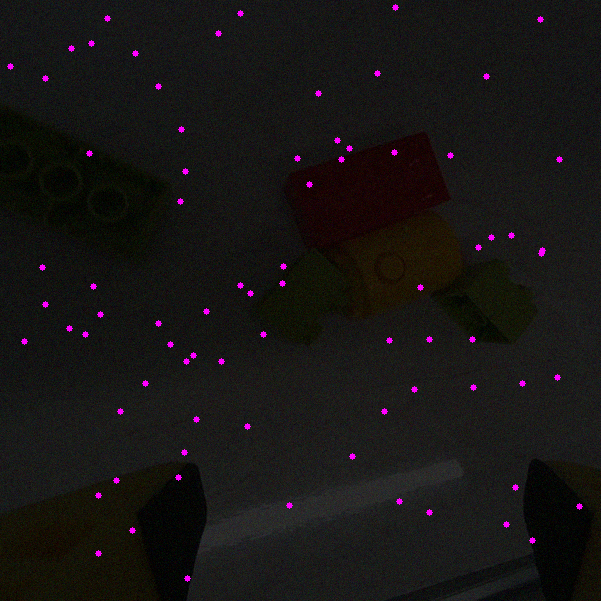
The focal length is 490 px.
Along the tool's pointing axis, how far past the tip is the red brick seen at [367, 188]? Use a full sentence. The remaining forward travel before the fingers are even with the red brick seen at [367, 188] is 133 millimeters.
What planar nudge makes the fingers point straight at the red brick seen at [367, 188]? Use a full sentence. Centering the claw on the red brick seen at [367, 188] means moving it 3 millimeters to the right and 26 millimeters up.
